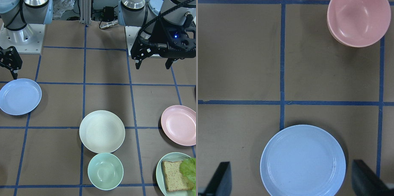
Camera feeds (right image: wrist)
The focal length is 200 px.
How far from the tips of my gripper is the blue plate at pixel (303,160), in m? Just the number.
0.341
